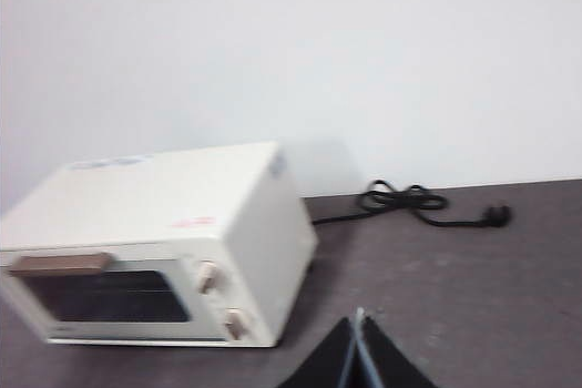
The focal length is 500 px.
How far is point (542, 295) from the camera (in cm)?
62.3
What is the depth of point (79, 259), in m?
0.566
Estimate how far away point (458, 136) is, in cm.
78.4
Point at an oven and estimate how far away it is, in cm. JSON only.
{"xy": [150, 249], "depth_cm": 54.4}
